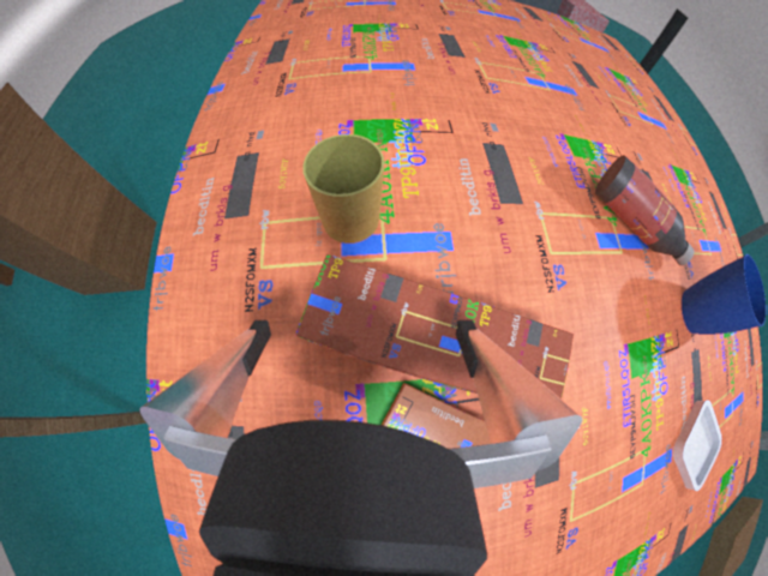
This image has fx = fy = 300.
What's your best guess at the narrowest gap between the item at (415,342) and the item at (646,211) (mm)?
180 mm
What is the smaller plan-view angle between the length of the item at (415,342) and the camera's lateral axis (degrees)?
18°
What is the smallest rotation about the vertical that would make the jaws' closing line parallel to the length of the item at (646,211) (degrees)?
39°
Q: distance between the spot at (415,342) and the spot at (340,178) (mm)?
149 mm
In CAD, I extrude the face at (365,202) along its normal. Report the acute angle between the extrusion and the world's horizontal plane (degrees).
1°
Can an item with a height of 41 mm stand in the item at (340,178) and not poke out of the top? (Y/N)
Y
